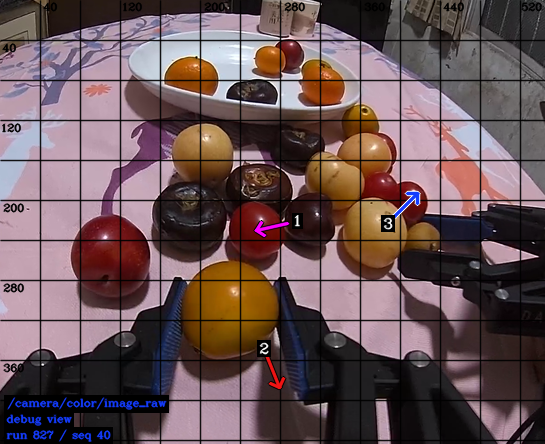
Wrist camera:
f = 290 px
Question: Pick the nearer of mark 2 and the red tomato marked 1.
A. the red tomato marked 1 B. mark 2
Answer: B

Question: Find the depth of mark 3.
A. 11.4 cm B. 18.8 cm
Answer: B

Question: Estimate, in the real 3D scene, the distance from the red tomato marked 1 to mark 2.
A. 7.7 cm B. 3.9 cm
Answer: A

